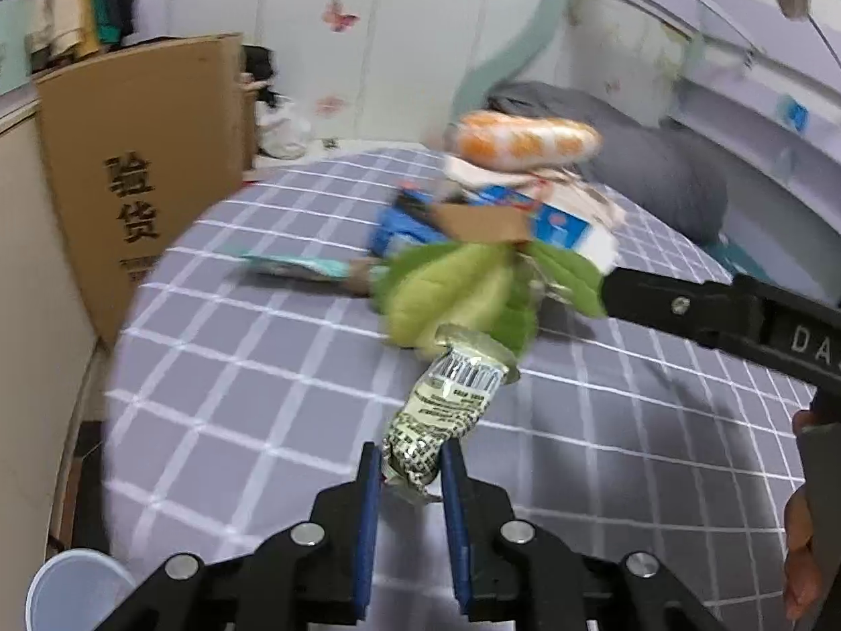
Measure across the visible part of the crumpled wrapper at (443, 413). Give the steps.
Physical size ≈ 2.4 cm
Edges: (409, 393), (470, 430)
Size in pixels = √((470 - 409)² + (430 - 393)²) = 71 px
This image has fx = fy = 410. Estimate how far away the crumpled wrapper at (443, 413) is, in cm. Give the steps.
Distance = focal length · physical size / size in pixels = 410 · 2.4 / 71 = 13.9 cm
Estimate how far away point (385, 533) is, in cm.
13.5
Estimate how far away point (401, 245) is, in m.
0.223
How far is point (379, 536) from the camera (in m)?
0.134
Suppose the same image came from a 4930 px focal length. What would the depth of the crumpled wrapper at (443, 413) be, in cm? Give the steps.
Distance = focal length · physical size / size in pixels = 4930 · 2.4 / 71 = 166.6 cm
